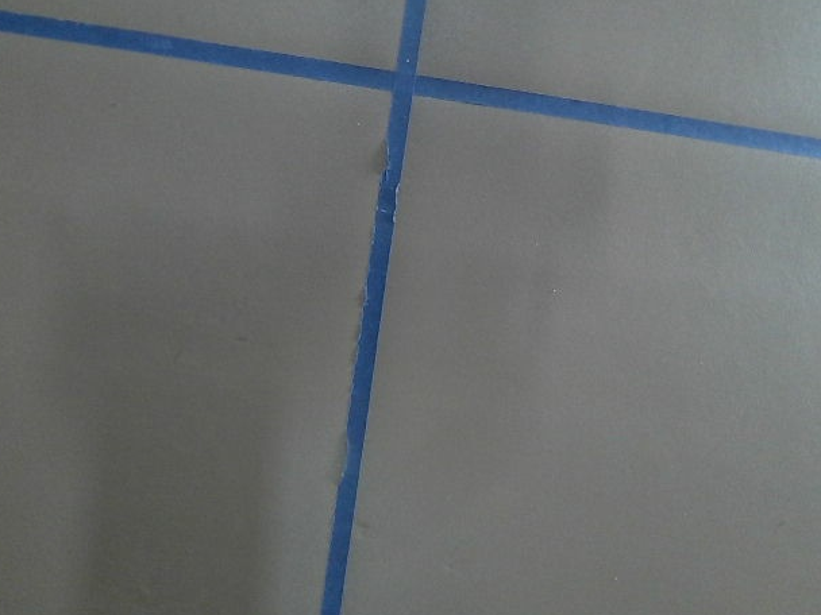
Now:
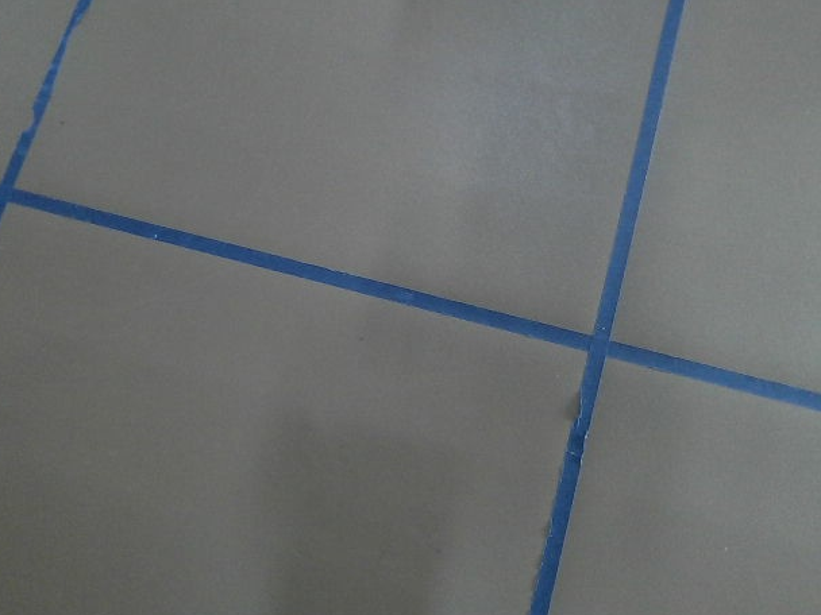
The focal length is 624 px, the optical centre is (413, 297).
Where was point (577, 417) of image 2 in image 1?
[385, 169]
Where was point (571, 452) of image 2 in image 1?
[382, 210]
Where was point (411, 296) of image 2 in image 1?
[168, 43]
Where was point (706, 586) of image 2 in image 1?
[537, 331]
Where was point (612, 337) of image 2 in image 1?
[418, 71]
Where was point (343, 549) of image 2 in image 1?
[132, 354]
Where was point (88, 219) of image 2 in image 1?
out of view
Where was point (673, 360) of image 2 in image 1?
[489, 91]
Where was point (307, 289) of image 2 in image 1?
[31, 48]
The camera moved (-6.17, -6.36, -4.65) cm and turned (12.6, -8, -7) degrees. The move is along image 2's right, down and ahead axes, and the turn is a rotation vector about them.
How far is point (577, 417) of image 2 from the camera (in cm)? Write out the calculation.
In image 1: (385, 169)
Lens distortion: small
With the camera's turn undone = (385, 169) rotated by (-12.6, 8, 7) degrees = (479, 310)
Disparity in y = 310 - 417 = -107 px
Pixels from centre = 310 - 297 = 13 px
Depth = (focal length · move down - pixels from centre · move ahead) / disparity = (624 · (-6.36) - 13 · (-4.65)) / (-107) = (-3968.64 - (-60.45)) / (-107) = -3908.19 / (-107) = 36.5 cm
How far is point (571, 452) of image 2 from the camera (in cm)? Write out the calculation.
In image 1: (382, 210)
Lens distortion: small
With the camera's turn undone = (382, 210) rotated by (-12.6, 8, 7) degrees = (472, 350)
Disparity in y = 350 - 452 = -102 px
Pixels from centre = 350 - 297 = 53 px
Depth = (focal length · move down - pixels from centre · move ahead) / disparity = (624 · (-6.36) - 53 · (-4.65)) / (-102) = (-3968.64 - (-246.45)) / (-102) = -3722.19 / (-102) = 36.5 cm
